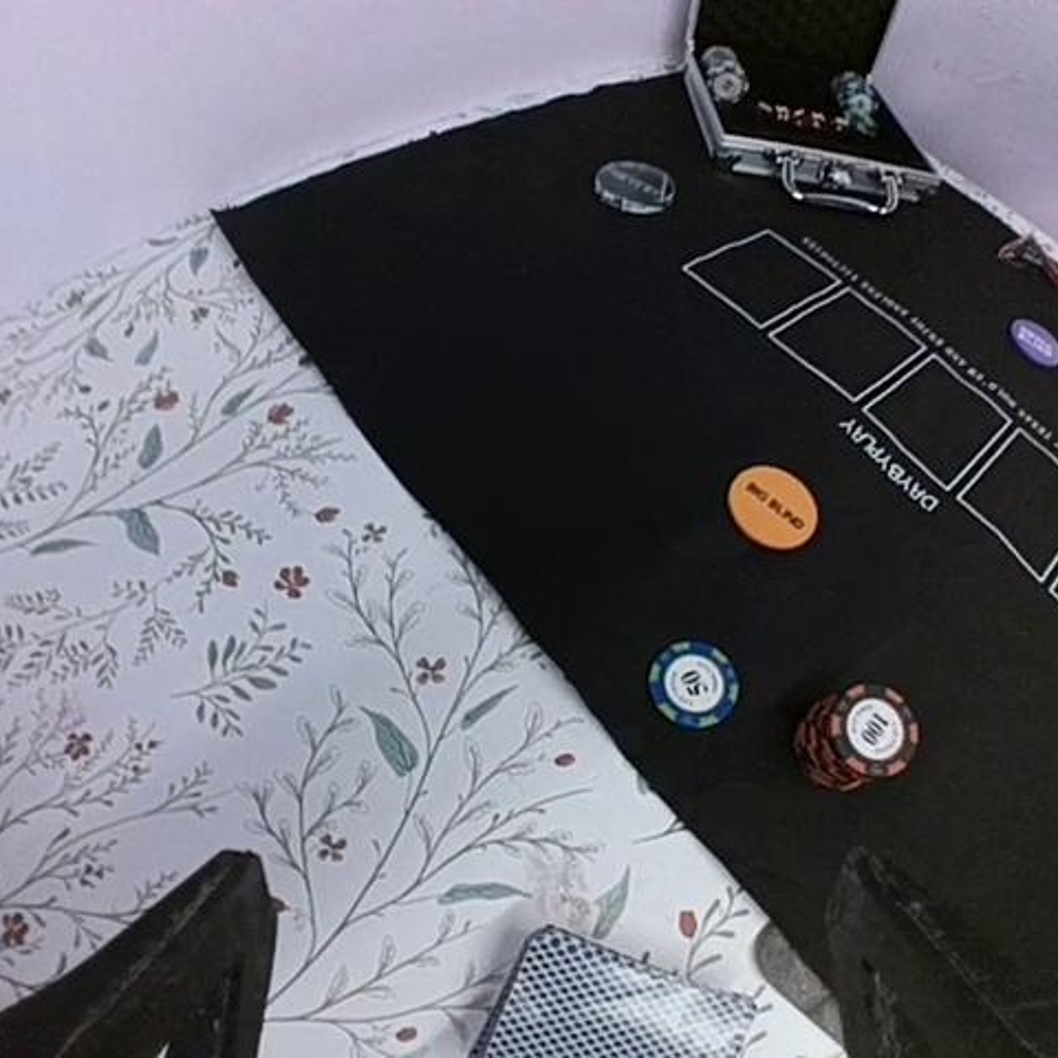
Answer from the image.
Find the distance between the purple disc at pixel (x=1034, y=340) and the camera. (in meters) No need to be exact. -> 0.48m
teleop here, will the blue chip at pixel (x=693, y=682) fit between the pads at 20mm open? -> no
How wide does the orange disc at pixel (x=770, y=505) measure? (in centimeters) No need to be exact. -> 5cm
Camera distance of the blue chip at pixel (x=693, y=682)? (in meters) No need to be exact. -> 0.32m
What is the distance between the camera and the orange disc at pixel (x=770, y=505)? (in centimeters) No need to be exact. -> 37cm
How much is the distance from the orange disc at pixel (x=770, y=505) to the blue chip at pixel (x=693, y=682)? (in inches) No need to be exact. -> 4in
